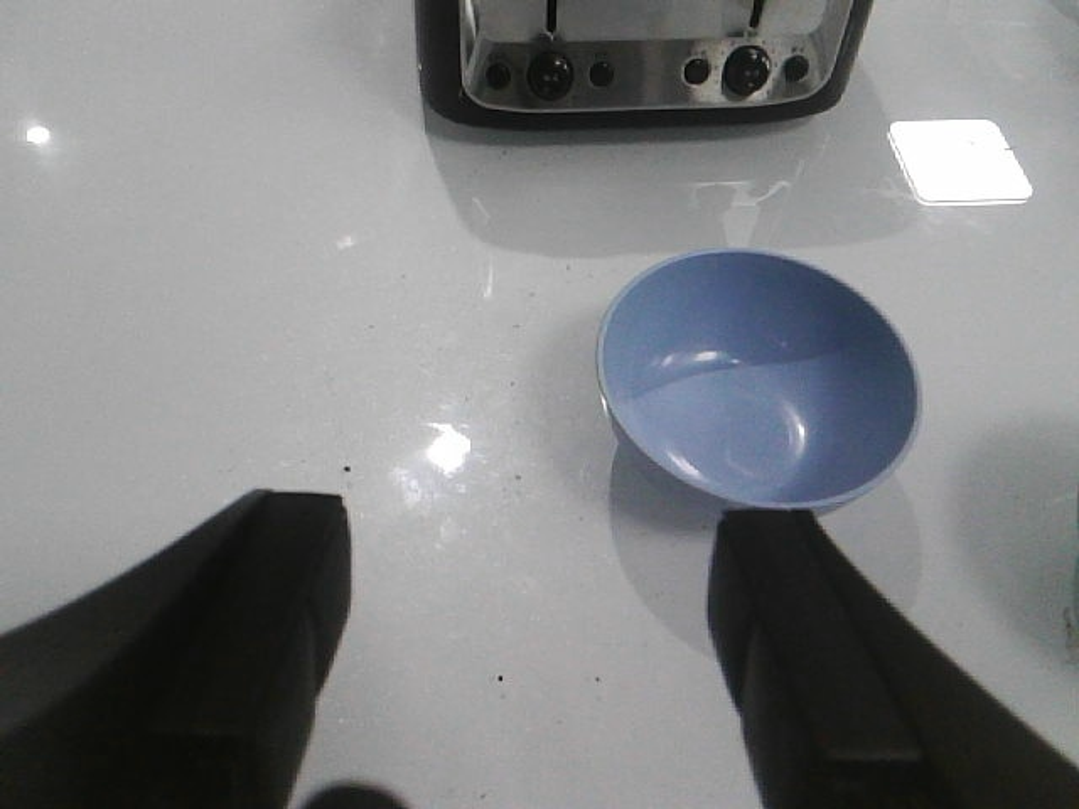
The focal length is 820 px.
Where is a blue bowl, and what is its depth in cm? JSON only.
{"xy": [759, 383], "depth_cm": 40.4}
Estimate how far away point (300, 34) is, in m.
0.581
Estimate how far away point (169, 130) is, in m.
0.516
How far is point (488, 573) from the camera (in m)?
0.348
